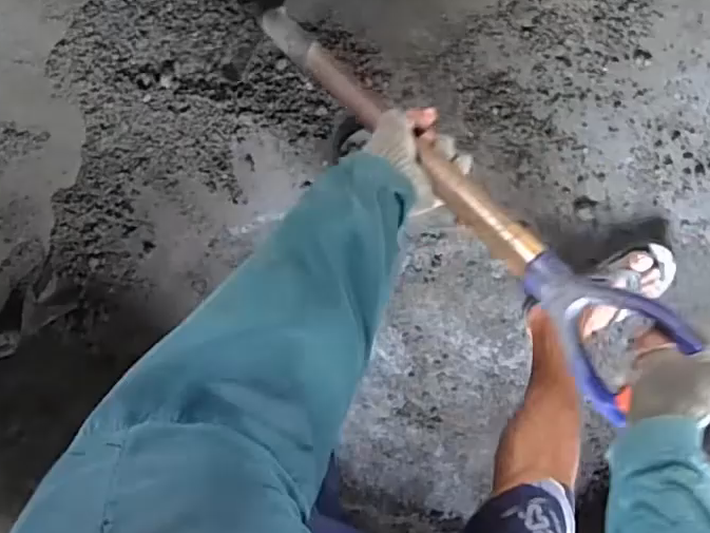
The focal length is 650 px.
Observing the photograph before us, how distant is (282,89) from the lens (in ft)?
3.391

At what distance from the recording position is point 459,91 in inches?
38.46

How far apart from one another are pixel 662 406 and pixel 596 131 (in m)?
0.589

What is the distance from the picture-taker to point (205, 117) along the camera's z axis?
104.6 cm

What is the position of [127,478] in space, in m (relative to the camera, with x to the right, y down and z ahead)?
(-0.079, 0.072, 0.203)

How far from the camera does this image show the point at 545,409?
85.6cm

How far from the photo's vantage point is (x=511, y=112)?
3.210 feet

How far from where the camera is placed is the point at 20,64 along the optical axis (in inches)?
33.00

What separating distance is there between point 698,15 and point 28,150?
1095 mm

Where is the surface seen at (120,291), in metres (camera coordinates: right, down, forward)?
(-0.476, 0.056, 1.257)

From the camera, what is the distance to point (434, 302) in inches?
44.28

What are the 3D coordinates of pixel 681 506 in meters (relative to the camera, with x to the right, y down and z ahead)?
(0.244, 0.194, 0.435)

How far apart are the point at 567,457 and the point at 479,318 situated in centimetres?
36.0

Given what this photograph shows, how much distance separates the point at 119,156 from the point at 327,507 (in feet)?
2.541

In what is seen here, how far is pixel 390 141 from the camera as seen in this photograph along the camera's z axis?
0.658 metres

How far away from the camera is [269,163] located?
3.600 ft
